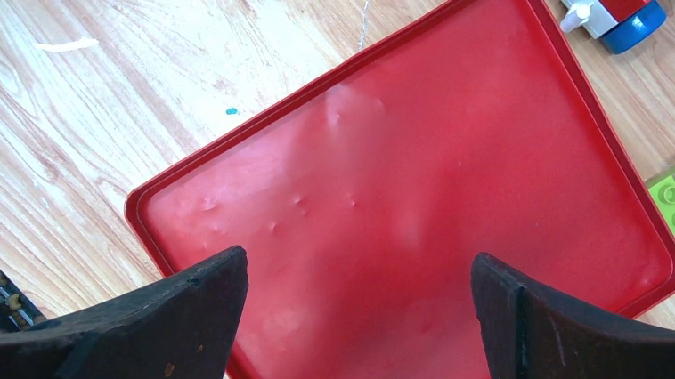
is the toy at <620, 21> on the left or right of the robot's hand in this shot? Answer in JSON.
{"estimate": "right"}
Which direction, right or left, gets the toy at <620, 21> over to the red tray at <442, 155>? Answer in JSON.
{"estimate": "left"}
To head to the red tray at <442, 155>, should the toy at <620, 21> move down or up in the image? Answer in JSON.
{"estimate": "down"}
